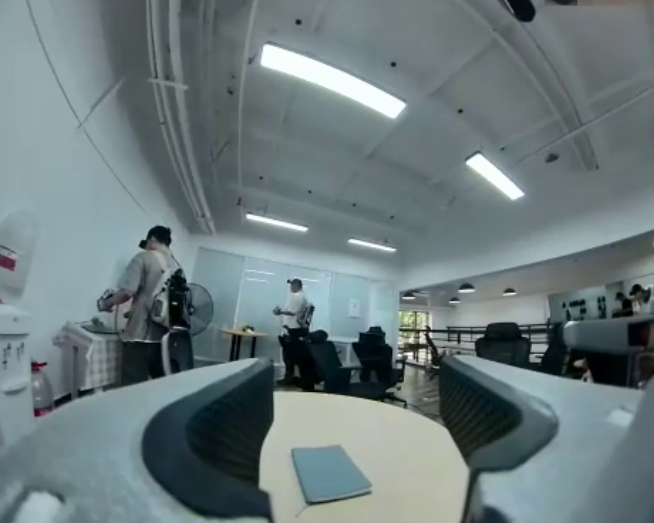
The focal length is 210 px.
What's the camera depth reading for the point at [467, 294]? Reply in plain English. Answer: It's roughly 5.78m from the lens.
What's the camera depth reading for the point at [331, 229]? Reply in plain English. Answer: It's roughly 5.72m from the lens.
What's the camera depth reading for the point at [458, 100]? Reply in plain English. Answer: It's roughly 1.89m from the lens.
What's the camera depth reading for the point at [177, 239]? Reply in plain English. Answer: It's roughly 3.70m from the lens.
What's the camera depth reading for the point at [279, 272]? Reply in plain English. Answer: It's roughly 5.01m from the lens.
